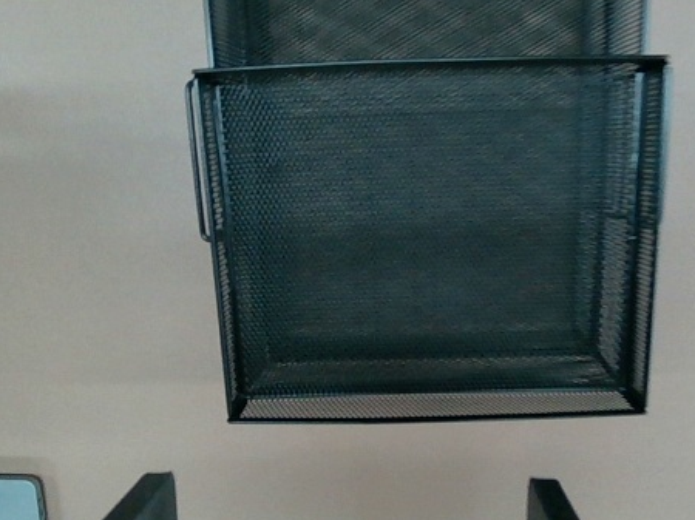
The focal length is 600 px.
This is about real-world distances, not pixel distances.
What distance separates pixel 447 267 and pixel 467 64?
200 mm

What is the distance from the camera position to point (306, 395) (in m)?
0.375

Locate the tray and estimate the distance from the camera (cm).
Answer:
(431, 230), 47.1 cm

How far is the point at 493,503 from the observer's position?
51.9 centimetres

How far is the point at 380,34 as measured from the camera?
0.452 meters

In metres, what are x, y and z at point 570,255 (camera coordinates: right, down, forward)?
(0.179, -0.004, 0.467)

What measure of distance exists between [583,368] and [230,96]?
0.281 meters

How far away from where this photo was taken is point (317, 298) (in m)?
0.490

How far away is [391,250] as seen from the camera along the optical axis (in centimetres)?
47.7

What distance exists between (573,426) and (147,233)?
0.394 meters

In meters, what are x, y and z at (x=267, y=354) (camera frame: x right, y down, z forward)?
(-0.055, 0.066, 0.425)

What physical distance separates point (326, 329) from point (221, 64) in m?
0.225

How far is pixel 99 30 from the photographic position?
0.473 meters

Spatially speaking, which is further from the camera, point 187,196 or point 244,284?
point 187,196

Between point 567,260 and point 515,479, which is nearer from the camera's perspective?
point 567,260

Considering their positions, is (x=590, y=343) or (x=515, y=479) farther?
(x=515, y=479)

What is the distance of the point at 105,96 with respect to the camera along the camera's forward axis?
48.2cm

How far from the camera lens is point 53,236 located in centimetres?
50.7
